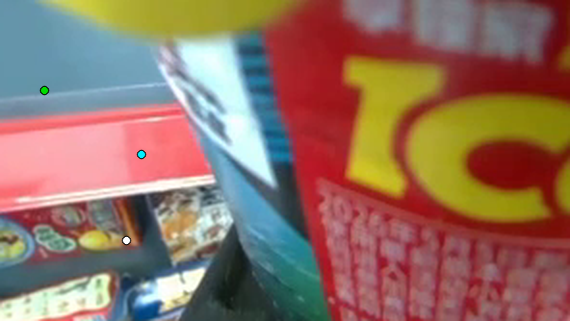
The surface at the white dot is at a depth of 65.8 cm.
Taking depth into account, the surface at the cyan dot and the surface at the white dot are 39.8 cm apart.
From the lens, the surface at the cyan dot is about 28.0 cm away.
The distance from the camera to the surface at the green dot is 27.9 cm.
